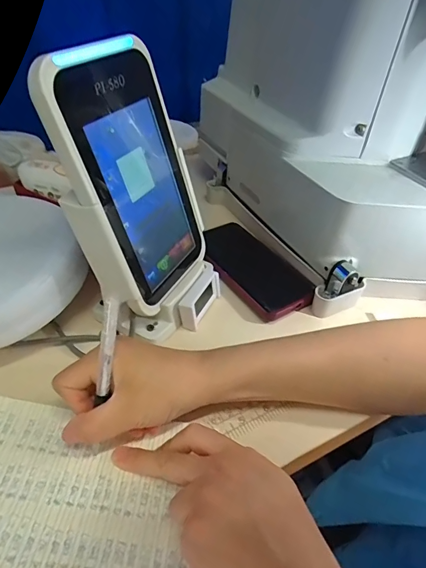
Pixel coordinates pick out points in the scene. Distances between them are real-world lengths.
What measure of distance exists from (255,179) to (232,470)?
0.359 m

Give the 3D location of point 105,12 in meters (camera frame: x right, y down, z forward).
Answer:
(-0.319, -0.808, 1.126)

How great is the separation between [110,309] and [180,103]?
127.7 cm

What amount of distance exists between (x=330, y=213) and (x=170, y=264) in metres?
0.172

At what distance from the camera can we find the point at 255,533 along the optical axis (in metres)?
0.218

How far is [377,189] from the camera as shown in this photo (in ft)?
1.290

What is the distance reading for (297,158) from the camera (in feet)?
1.374

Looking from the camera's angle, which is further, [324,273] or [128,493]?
[324,273]

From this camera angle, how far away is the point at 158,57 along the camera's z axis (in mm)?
1221

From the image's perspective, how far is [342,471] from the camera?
1.705ft

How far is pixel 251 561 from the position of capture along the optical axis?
20.8cm

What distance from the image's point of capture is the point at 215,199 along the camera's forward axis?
58.0 centimetres

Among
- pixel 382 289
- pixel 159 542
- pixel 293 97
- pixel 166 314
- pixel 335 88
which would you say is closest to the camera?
pixel 159 542

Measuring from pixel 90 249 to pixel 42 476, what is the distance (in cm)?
17.9

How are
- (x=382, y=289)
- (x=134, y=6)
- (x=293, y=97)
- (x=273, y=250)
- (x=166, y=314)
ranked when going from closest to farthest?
1. (x=166, y=314)
2. (x=382, y=289)
3. (x=273, y=250)
4. (x=293, y=97)
5. (x=134, y=6)

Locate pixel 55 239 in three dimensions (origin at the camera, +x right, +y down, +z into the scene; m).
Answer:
(-0.154, -0.044, 0.372)

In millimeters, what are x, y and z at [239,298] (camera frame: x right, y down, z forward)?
(30, 17, 431)

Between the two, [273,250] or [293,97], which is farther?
[293,97]

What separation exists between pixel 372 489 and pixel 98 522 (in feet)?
1.237

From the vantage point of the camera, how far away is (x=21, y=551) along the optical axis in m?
0.245

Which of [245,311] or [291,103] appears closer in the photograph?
[245,311]

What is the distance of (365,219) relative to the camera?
0.377 meters

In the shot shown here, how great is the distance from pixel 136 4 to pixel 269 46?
0.779 meters
